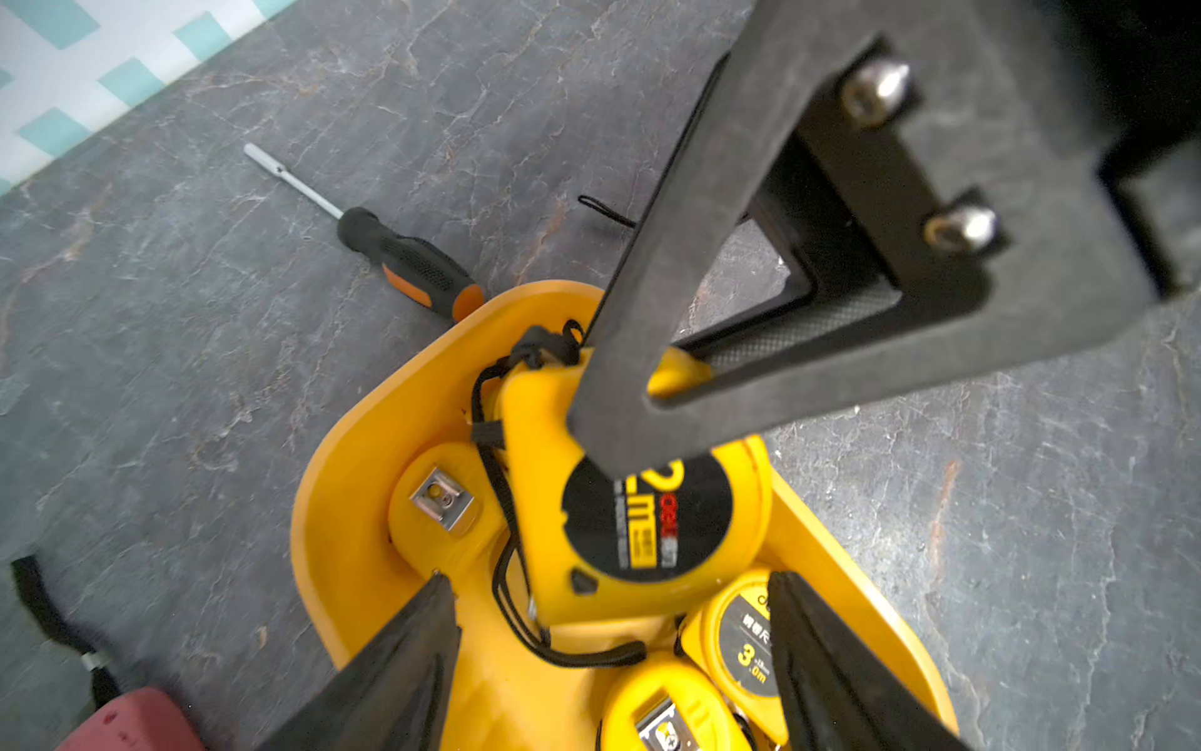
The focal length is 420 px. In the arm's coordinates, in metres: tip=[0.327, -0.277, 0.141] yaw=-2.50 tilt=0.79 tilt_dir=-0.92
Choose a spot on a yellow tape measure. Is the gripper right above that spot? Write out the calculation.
Yellow tape measure: pixel (637, 519)
Where the gripper would land: (607, 601)
Error right in the image: about 0.006 m
Error up in the image: about 0.017 m
Image right, in the arm's axes = (cos(yaw), sin(yaw)) = (cos(-2.50), sin(-2.50)) = (-0.801, -0.598)
Image up, in the arm's axes = (-sin(yaw), cos(yaw)) = (0.598, -0.801)
Move = error right * image right + error up * image up = 0.006 * (-0.801, -0.598) + 0.017 * (0.598, -0.801) = (0.005, -0.017) m
Goal = tip + move = (0.327, -0.277) + (0.005, -0.017) = (0.332, -0.294) m
Distance to move = sqrt(0.005^2 + (-0.017)^2) = 0.018 m
Lined up (within 0.02 m)? 0.018 < 0.02, so yes
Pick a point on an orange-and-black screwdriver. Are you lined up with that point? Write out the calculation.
Orange-and-black screwdriver: pixel (402, 259)
Where the gripper would land: (607, 601)
Error right in the image: about -0.113 m
Error up in the image: about 0.142 m
Image right, in the arm's axes = (cos(yaw), sin(yaw)) = (cos(-2.50), sin(-2.50)) = (-0.801, -0.598)
Image up, in the arm's axes = (-sin(yaw), cos(yaw)) = (0.598, -0.801)
Move = error right * image right + error up * image up = -0.113 * (-0.801, -0.598) + 0.142 * (0.598, -0.801) = (0.175, -0.046) m
Goal = tip + move = (0.327, -0.277) + (0.175, -0.046) = (0.502, -0.323) m
Distance to move = sqrt(0.175^2 + (-0.046)^2) = 0.181 m
Lined up (within 0.02 m)? 0.181 >= 0.02, so no
